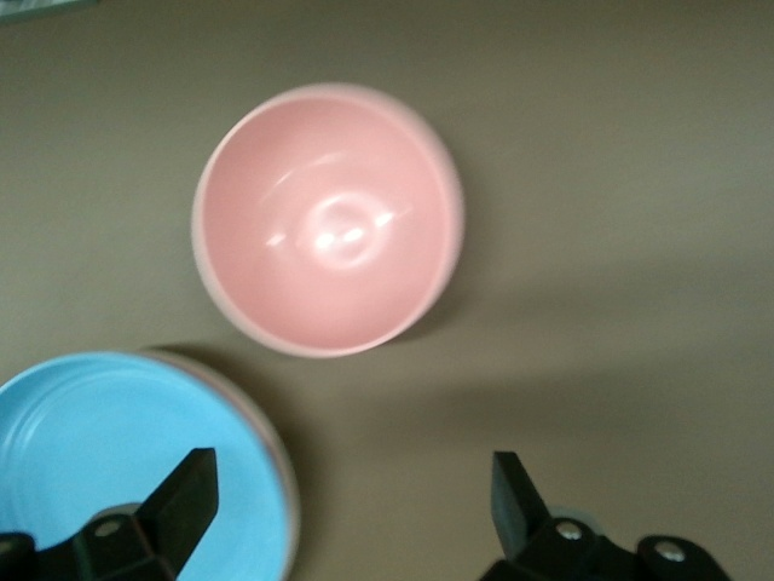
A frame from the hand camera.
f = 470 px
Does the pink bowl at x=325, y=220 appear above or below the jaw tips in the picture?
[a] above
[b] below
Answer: a
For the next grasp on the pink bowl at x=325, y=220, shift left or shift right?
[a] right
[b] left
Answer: b
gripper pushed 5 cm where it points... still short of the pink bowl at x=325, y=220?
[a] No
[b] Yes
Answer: b
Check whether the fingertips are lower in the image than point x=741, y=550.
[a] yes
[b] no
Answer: b
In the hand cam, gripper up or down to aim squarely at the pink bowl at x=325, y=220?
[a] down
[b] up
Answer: b
